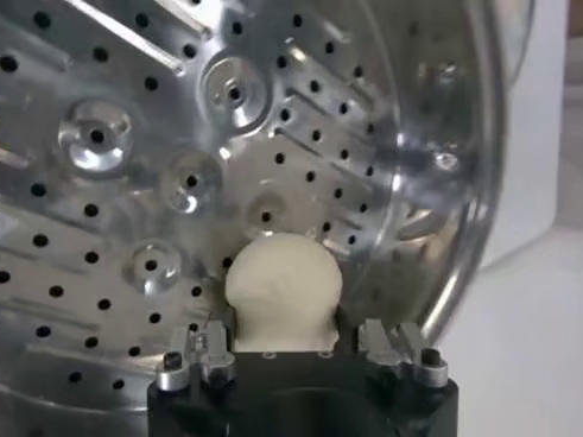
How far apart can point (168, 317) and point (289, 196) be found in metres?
0.106

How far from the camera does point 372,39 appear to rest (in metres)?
0.226

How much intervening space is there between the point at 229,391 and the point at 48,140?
137 millimetres

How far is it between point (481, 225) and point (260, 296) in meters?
0.133

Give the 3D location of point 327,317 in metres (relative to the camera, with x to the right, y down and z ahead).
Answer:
(0.021, 0.058, 0.231)

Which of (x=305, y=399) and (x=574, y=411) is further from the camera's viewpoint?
(x=574, y=411)

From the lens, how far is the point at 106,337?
0.756 feet

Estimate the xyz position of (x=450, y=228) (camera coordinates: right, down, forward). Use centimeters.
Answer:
(9.5, 0.6, 23.8)

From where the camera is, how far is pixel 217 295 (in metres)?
0.249

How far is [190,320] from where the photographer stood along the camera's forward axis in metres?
0.243

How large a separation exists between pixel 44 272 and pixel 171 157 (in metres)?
0.085

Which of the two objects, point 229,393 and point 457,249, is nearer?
point 229,393

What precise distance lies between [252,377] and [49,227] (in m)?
0.121

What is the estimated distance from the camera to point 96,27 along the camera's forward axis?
0.565 feet

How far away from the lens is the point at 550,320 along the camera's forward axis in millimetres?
506

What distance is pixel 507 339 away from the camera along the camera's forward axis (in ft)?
1.624

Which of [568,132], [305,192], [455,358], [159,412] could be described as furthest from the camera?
[568,132]

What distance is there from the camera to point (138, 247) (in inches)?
8.02

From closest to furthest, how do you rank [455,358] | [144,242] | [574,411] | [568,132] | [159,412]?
[159,412], [144,242], [574,411], [455,358], [568,132]

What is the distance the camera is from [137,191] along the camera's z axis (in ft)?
0.647

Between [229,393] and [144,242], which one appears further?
[144,242]

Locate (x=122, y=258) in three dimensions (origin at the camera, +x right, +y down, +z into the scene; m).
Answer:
(-0.089, 0.021, 0.201)

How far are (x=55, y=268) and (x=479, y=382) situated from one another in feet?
1.484
